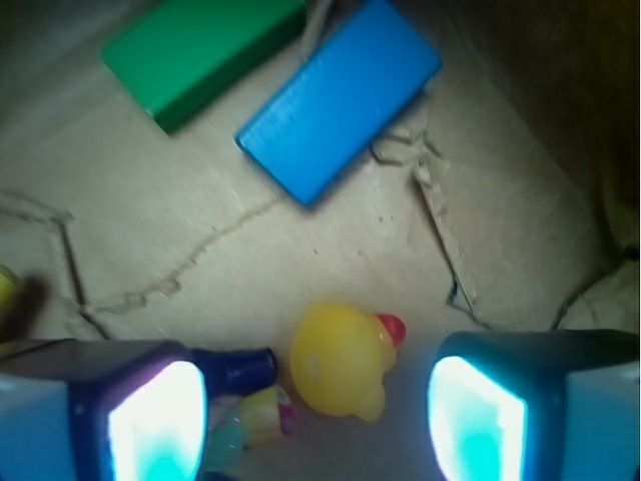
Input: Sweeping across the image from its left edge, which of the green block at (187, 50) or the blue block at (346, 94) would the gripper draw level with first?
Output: The green block.
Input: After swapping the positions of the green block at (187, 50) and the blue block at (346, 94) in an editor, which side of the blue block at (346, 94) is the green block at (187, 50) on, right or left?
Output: Right.
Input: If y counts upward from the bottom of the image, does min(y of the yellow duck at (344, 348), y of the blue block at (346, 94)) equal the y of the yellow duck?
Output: Yes.
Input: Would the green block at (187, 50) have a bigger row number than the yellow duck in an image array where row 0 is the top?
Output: No.
